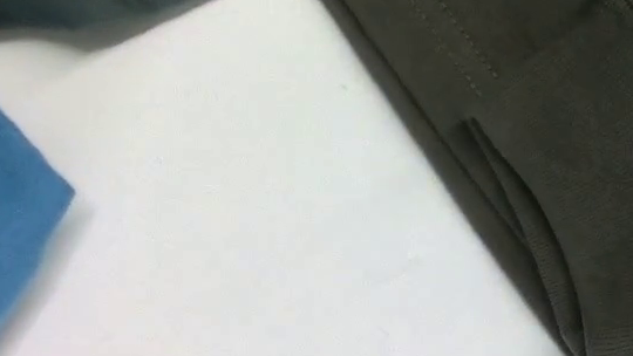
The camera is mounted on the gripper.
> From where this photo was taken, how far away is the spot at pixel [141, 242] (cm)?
29.1 centimetres
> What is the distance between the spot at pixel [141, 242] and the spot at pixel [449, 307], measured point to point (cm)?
8.3 centimetres
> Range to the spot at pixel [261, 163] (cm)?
28.5 centimetres
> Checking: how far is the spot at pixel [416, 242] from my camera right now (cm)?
27.4 centimetres
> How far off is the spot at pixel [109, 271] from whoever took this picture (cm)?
29.2 centimetres
